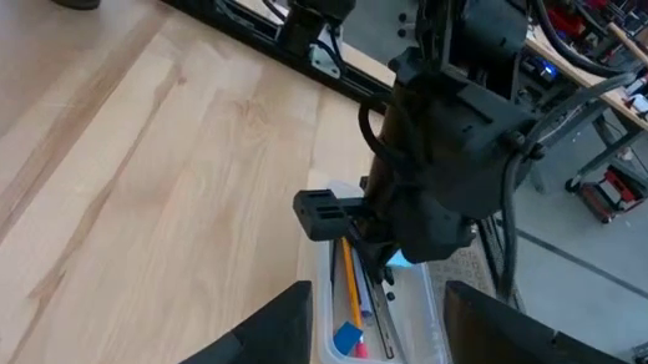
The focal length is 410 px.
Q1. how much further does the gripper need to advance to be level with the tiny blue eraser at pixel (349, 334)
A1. 225 millimetres

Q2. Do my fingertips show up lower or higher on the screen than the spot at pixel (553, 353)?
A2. higher

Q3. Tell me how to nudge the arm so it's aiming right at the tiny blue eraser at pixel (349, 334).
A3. 0 millimetres left, then 173 millimetres down

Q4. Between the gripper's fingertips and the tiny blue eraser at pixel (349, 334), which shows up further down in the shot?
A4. the tiny blue eraser at pixel (349, 334)

